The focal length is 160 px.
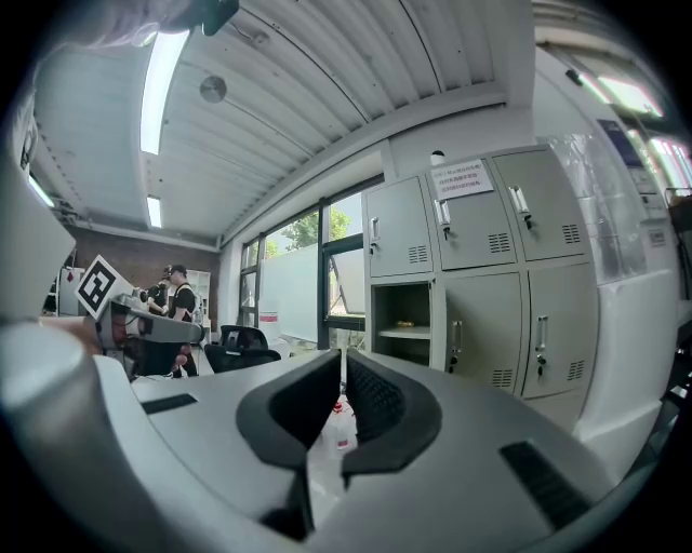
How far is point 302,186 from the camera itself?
6.274 feet

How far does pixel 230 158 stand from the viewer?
149.9 centimetres

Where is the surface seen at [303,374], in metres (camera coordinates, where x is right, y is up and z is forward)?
(-0.021, -0.052, 0.073)

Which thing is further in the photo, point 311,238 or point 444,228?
point 311,238

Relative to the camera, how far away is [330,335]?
1.80m

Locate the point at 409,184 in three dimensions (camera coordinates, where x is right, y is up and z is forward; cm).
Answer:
(28.4, 38.6, 63.8)

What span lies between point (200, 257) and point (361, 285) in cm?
424.2

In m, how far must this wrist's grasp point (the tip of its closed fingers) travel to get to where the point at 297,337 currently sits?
2.29

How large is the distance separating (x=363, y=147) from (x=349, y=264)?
1.24 meters

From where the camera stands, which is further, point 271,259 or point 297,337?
point 271,259

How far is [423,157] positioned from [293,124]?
4.182ft

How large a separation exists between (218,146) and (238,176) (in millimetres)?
572

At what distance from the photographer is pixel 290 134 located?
136.9 cm

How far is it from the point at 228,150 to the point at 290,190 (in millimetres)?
918

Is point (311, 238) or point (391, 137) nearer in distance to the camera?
point (391, 137)

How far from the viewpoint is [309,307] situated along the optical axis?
80.35 inches

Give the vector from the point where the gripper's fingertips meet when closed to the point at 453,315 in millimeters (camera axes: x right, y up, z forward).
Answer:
(382, -98, 384)

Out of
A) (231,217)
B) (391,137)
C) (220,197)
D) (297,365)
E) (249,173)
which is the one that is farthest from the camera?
(231,217)

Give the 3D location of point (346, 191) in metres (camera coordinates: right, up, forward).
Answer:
(0.026, 0.988, 1.884)

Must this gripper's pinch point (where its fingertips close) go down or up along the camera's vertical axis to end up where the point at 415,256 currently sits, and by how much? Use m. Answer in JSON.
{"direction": "up", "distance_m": 0.113}

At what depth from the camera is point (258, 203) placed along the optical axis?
7.950 ft

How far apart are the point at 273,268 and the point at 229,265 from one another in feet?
5.05

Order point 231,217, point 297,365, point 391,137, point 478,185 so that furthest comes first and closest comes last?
1. point 231,217
2. point 391,137
3. point 478,185
4. point 297,365

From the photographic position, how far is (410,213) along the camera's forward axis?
62.7cm

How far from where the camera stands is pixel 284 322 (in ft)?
7.66

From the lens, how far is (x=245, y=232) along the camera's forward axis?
9.822ft

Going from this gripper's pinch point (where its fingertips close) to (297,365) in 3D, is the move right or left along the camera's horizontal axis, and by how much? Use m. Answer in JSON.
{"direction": "left", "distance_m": 0.019}
